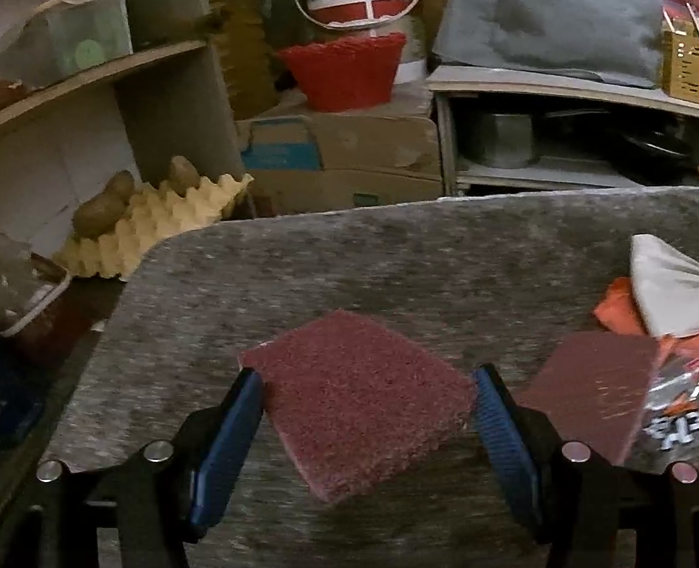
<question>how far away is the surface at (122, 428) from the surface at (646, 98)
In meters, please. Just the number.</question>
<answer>0.834</answer>
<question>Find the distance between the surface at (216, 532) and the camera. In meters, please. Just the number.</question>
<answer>0.154</answer>
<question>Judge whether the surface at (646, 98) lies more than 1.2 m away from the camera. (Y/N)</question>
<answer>N</answer>
